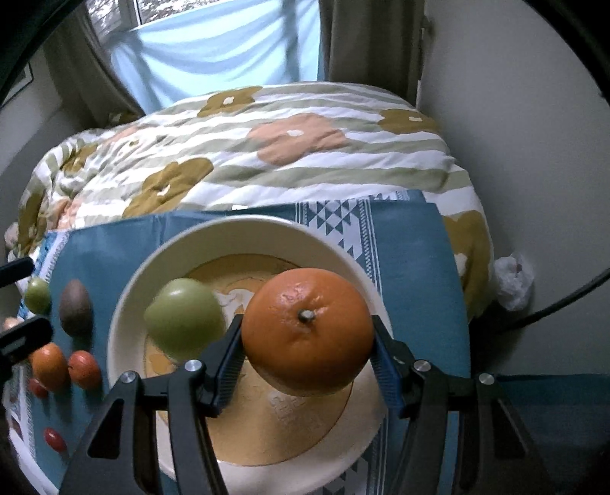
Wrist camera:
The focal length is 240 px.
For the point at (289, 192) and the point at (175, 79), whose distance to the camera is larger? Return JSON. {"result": "point at (175, 79)"}
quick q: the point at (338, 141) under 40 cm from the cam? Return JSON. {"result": false}
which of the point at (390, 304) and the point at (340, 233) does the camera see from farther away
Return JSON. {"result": "point at (340, 233)"}
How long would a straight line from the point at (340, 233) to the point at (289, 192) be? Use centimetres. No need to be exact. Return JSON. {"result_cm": 34}
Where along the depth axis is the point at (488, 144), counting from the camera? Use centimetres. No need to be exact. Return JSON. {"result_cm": 52}
